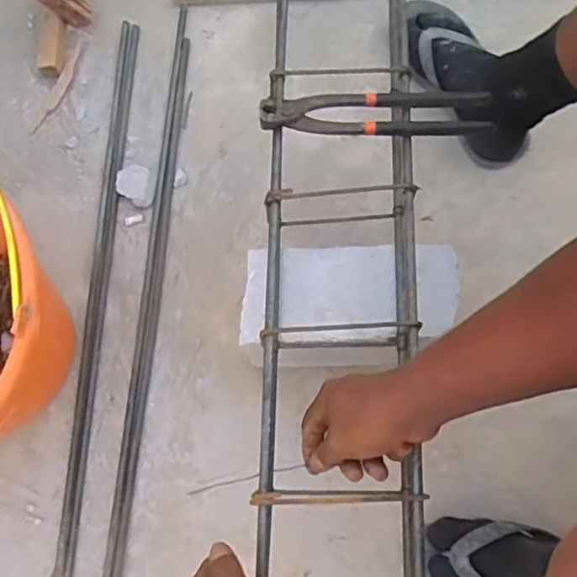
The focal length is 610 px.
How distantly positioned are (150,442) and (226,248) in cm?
26.0

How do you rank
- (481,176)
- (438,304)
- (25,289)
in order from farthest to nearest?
(481,176) > (438,304) > (25,289)

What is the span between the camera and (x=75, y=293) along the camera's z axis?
0.78 meters

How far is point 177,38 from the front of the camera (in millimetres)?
886

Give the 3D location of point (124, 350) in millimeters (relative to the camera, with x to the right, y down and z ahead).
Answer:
(-208, 78, 774)

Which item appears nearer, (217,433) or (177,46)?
(217,433)

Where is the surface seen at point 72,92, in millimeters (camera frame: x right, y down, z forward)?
(-312, -284, 887)

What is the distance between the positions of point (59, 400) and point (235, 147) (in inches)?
15.94

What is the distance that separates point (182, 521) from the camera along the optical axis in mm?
733

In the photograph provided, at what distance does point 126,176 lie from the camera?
83.1cm

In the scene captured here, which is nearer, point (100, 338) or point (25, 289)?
point (25, 289)

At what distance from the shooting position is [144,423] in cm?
74.7

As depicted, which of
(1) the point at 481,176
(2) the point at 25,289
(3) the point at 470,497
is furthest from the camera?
(1) the point at 481,176

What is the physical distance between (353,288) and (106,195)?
0.40 m

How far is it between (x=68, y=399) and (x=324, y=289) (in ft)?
1.20

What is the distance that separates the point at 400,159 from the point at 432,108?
59 millimetres

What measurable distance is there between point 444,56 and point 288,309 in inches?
17.01

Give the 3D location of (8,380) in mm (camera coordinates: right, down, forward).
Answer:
(-253, 83, 554)

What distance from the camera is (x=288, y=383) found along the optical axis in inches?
28.79

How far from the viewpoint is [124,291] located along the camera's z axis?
2.595 ft

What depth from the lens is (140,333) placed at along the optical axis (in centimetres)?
77.2

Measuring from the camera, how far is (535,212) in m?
0.79

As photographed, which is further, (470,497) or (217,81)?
(217,81)
